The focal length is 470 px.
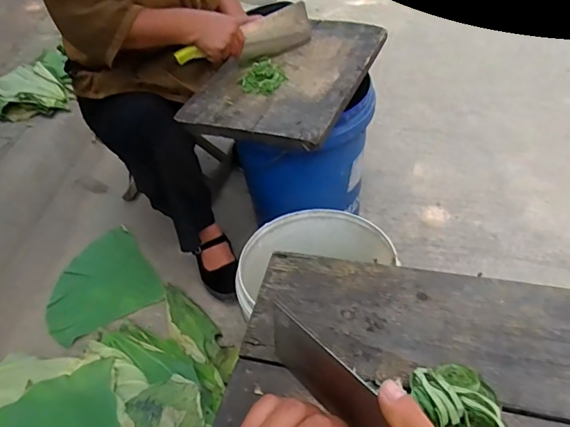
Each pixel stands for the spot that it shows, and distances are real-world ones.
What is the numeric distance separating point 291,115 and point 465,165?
2.366 ft

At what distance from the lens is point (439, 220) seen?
1.203 meters

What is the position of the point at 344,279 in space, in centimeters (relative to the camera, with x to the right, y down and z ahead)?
(6.2, 6.9, 48.4)

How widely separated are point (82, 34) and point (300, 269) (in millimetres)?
633

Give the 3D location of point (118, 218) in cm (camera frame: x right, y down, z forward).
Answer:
(-47.2, 1.3, 132.6)

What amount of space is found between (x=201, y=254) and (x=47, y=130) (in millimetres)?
827

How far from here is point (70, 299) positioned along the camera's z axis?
113.6cm

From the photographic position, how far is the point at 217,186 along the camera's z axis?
4.509ft

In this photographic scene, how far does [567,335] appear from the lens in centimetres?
41.7

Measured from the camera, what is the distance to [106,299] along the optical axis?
3.689 feet

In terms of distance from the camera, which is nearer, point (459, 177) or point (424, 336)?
point (424, 336)

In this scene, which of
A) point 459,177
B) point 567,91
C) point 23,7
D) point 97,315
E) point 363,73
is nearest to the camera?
point 363,73

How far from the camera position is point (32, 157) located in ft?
4.816

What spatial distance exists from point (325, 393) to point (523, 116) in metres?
1.434

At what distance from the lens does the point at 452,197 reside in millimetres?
1270

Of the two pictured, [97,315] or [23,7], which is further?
[23,7]

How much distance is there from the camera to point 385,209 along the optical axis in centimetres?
124.8

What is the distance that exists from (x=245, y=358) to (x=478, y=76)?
63.39 inches

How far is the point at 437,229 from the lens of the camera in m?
1.179

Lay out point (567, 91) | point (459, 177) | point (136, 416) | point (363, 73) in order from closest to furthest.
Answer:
point (136, 416) < point (363, 73) < point (459, 177) < point (567, 91)

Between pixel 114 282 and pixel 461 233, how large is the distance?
0.870 meters

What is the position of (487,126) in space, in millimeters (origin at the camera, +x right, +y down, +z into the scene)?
(639, -274, 1470)

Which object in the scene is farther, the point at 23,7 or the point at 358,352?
the point at 23,7
